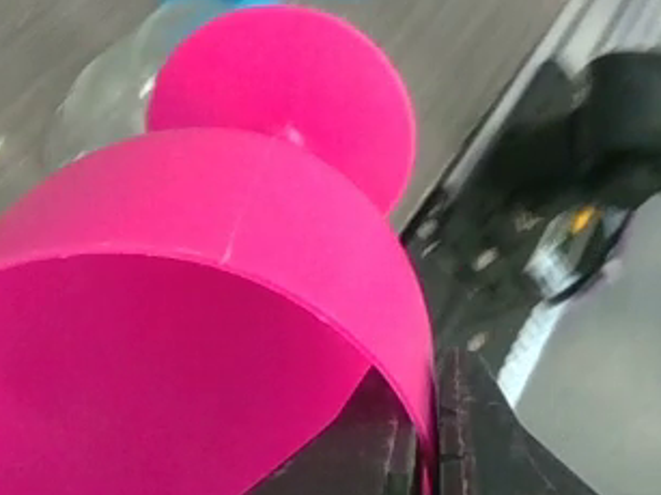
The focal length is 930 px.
(1) how far away is the surface at column 205, row 192 from the camera in this shot
Solution: about 0.121 metres
(2) Determine whether the surface at column 336, row 239 is positioned farther from the camera than the surface at column 470, row 59. Write 1 for yes and 0 for no.
Solution: 0
(3) nearer the camera? the surface at column 388, row 11 or the surface at column 203, row 93
Solution: the surface at column 203, row 93
(4) Tell me if the surface at column 136, row 244 is farther away than the surface at column 240, row 455. Write 1 for yes and 0 for no.
Solution: 0
